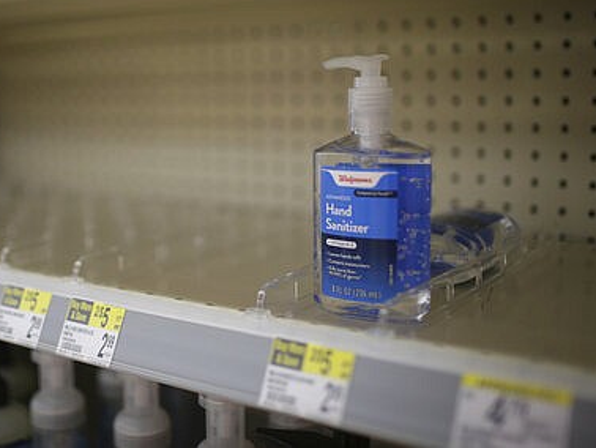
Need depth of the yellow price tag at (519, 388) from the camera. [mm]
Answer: 537
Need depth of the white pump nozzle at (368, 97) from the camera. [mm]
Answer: 629
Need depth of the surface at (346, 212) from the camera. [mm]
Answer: 615
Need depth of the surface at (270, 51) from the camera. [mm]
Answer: 972
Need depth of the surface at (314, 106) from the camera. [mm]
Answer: 945
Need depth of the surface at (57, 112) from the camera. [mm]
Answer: 1188
